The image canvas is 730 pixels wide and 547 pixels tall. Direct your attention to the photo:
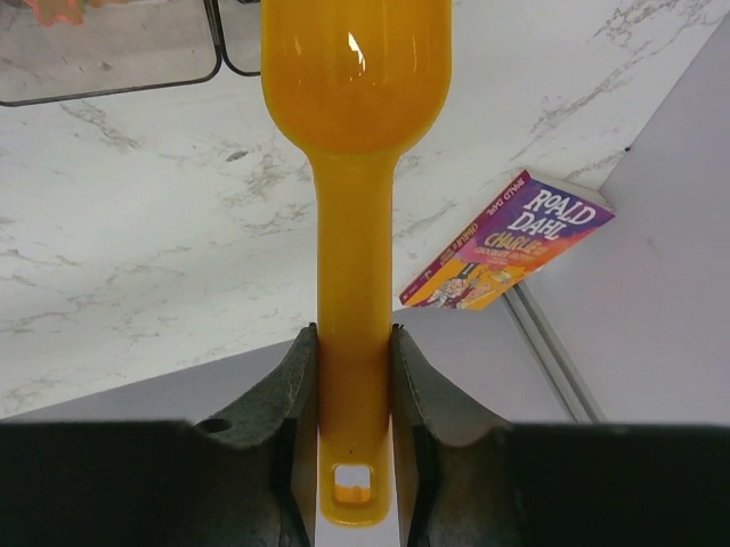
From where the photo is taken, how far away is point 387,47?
110mm

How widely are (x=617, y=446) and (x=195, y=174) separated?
0.278 m

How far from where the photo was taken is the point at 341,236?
0.407 ft

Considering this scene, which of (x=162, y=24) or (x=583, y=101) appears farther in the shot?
(x=583, y=101)

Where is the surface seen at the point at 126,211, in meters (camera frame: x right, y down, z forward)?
(-0.148, -0.040, 0.276)

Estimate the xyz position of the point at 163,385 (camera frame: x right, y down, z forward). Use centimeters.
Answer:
(-23.2, 12.9, 51.6)

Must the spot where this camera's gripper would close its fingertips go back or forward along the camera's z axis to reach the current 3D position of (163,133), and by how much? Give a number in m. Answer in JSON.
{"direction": "forward", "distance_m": 0.092}

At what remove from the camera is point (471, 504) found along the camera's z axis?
0.051 metres

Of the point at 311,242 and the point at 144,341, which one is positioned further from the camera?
the point at 144,341

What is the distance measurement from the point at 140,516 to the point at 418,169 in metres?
0.323

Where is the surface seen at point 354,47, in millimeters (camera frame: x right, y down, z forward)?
(-2, -56, 109)

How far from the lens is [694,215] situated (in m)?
0.365

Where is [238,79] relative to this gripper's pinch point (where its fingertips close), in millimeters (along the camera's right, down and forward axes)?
(-62, -122, 80)

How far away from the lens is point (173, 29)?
0.654ft

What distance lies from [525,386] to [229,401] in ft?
1.194

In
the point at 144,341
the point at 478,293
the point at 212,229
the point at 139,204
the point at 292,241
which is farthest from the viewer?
the point at 478,293

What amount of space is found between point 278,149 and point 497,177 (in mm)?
194

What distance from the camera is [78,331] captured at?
1.186ft

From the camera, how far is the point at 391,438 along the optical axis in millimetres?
134

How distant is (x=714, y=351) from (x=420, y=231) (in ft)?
0.883

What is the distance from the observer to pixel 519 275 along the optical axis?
515mm

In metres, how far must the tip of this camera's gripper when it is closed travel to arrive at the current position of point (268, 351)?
0.392

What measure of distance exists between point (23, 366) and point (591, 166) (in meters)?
0.535

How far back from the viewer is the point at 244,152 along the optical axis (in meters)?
0.269

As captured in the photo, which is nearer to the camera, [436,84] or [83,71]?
[436,84]

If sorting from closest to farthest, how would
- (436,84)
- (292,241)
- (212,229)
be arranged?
(436,84) < (212,229) < (292,241)

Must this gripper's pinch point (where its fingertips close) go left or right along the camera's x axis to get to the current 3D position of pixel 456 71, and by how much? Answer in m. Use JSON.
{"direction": "right", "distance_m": 0.059}
